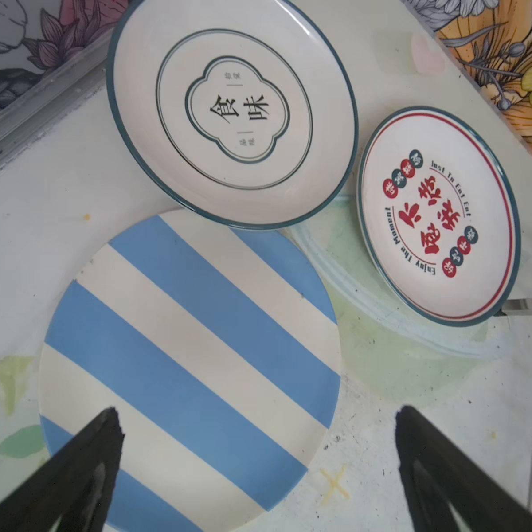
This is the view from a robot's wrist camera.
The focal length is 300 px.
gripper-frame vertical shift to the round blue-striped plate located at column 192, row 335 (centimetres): down by 5.0
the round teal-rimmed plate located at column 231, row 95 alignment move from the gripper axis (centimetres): left by 2.5 and up by 8.9
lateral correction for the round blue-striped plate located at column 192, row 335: left
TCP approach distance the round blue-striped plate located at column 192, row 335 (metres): 0.099
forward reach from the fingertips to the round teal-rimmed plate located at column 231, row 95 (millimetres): 210
